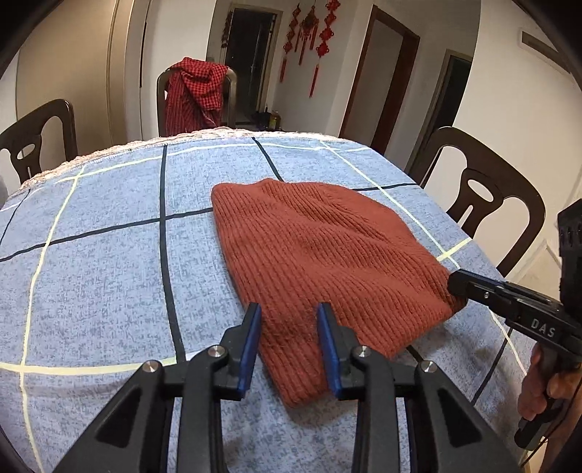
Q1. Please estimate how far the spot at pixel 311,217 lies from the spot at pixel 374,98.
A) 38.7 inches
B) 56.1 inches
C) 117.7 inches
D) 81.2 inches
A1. C

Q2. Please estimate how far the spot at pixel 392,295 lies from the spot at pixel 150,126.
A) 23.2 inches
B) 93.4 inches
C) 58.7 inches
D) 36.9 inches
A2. C

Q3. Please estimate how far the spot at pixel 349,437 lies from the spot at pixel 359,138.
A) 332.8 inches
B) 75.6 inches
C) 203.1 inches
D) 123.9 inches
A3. D

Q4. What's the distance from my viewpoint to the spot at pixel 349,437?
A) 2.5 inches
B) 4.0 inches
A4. B

